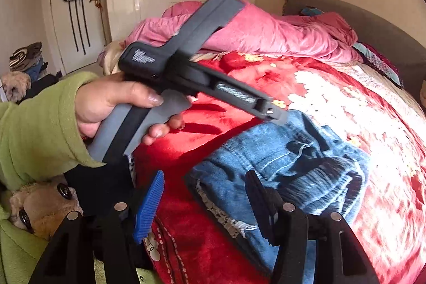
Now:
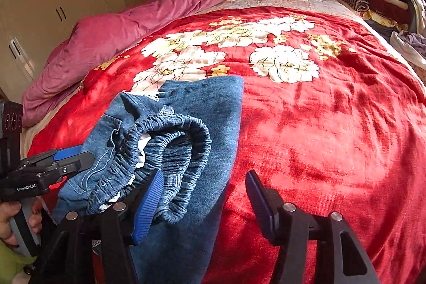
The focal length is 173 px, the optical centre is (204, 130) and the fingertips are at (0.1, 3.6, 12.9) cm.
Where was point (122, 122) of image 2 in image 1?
[313, 143]
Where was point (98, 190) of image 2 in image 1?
[306, 189]
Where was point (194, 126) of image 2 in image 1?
[359, 180]
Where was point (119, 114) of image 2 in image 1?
[304, 132]
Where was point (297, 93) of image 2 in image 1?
[386, 189]
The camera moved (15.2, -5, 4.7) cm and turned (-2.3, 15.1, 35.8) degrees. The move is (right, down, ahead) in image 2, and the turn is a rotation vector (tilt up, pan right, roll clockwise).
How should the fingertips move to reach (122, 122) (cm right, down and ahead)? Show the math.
Match in image 1: (313, 143)
Lens distortion: too large to triangulate
Depth by eye ≈ 16.7 cm
Right of the camera ≈ -8.6 cm
Down from the camera ≈ -0.9 cm
Offset = (right, down, depth) - fingertips = (-8.6, -0.9, 16.7) - (0.1, 3.6, 12.9) = (-8.7, -4.5, 3.8) cm
Is that point where the fingertips would close? no
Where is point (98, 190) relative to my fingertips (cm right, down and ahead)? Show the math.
Match in image 1: (306, 189)
Lens distortion: too large to triangulate
Depth by eye ≈ 11.0 cm
Right of the camera ≈ -8.3 cm
Down from the camera ≈ 4.7 cm
Offset = (right, down, depth) - fingertips = (-8.3, 4.7, 11.0) - (0.1, 3.6, 12.9) = (-8.4, 1.1, -1.9) cm
Is that point where the fingertips would close? no
